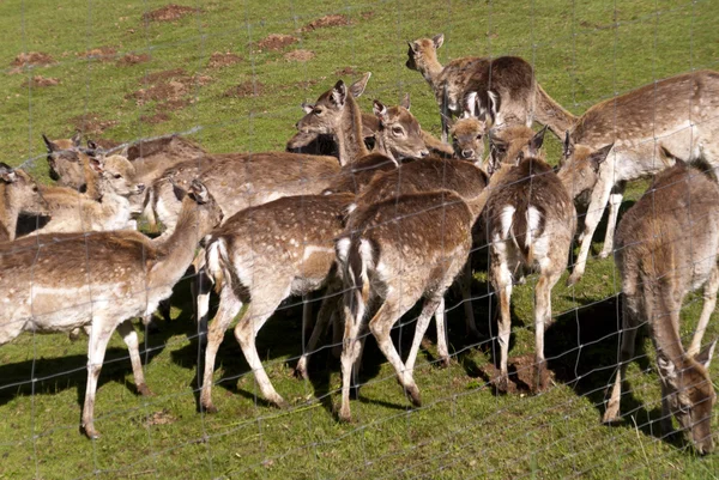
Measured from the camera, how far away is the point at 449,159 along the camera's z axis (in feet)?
25.0

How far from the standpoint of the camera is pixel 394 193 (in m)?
6.79

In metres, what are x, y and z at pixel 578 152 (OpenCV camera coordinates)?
(1.99, -0.80, 8.11)

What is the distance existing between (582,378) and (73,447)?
355 centimetres

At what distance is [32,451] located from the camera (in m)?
5.90

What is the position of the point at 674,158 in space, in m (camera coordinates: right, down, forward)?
(2.98, -0.77, 8.45)

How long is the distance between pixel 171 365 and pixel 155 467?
57.1 inches

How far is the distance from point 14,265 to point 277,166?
2875mm

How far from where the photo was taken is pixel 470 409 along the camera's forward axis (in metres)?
6.08

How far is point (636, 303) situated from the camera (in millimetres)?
5766

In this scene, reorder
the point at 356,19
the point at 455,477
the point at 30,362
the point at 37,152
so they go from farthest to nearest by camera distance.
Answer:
the point at 356,19
the point at 37,152
the point at 30,362
the point at 455,477

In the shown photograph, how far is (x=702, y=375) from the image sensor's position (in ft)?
17.3

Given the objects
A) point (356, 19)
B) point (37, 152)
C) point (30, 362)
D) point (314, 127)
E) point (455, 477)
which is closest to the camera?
point (455, 477)

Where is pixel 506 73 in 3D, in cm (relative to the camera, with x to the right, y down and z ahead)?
(164, -187, 998)

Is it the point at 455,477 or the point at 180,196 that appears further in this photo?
the point at 180,196

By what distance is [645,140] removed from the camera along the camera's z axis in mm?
8289

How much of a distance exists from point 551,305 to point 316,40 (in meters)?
10.6

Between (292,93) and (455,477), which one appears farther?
(292,93)

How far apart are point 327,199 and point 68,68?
1175 centimetres

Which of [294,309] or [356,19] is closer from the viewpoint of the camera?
[294,309]

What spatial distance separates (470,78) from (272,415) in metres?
5.80

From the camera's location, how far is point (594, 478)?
5215mm

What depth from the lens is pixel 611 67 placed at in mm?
13891
